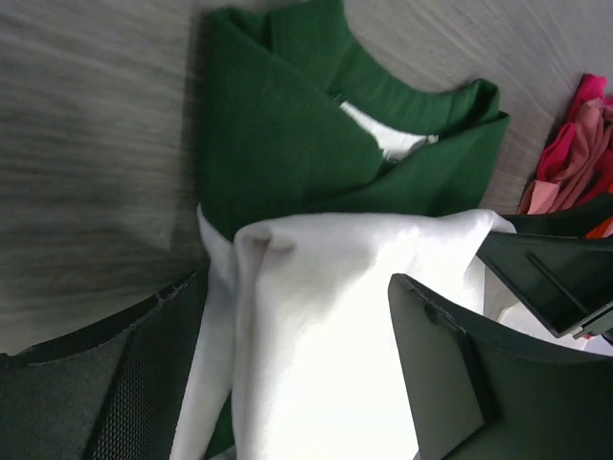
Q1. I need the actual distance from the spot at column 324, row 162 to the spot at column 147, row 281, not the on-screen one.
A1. 8.4cm

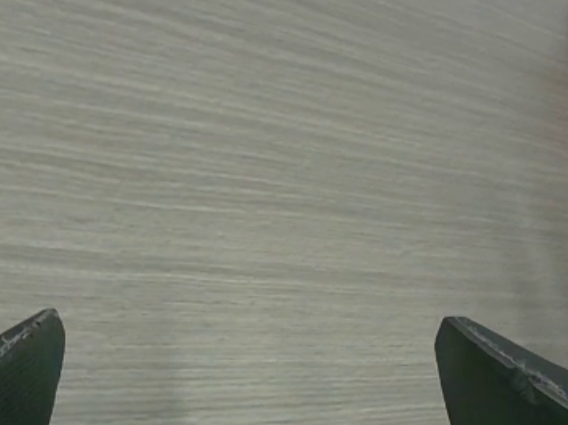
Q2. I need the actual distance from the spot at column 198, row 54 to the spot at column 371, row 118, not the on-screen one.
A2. 11.9cm

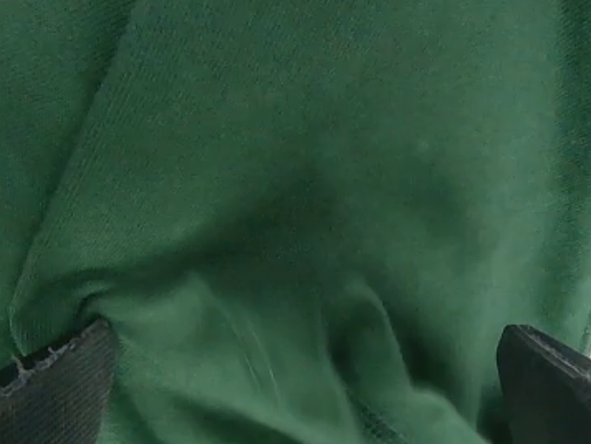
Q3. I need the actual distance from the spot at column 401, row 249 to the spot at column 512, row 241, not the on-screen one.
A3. 3.2cm

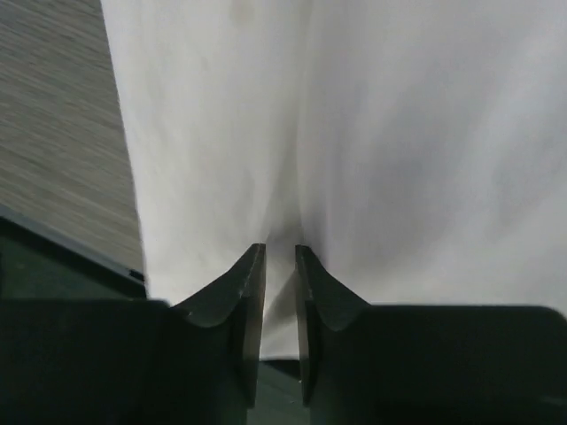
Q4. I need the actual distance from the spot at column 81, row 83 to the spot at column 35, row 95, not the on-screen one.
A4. 2.6cm

